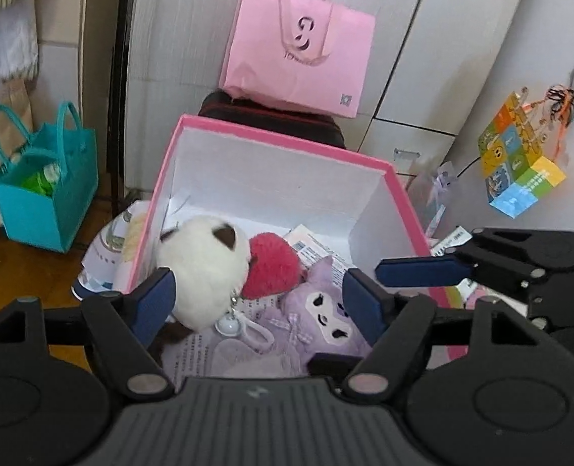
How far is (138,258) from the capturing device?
0.194 metres

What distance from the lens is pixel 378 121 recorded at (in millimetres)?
1068

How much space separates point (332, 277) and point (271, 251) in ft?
0.191

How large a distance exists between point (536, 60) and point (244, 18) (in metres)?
0.823

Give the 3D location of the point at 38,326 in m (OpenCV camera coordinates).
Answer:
(-0.057, 0.024, 0.073)

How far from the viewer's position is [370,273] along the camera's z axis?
13.91 inches

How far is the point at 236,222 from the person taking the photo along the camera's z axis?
377mm

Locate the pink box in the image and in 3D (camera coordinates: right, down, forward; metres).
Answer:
(281, 138), at (-0.004, -0.082, 0.323)

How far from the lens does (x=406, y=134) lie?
3.680ft

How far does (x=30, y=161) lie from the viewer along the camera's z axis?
766 millimetres

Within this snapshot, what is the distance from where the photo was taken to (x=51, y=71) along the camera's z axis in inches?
34.15

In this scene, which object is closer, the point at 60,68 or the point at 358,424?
the point at 358,424

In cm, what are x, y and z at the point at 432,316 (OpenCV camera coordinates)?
(3.8, 2.2, 9.2)

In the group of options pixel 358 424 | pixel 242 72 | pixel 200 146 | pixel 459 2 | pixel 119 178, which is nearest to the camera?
pixel 358 424

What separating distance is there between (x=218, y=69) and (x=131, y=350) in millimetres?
917

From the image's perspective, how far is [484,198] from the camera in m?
1.030

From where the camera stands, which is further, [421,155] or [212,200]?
[421,155]

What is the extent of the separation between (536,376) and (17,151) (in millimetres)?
1049
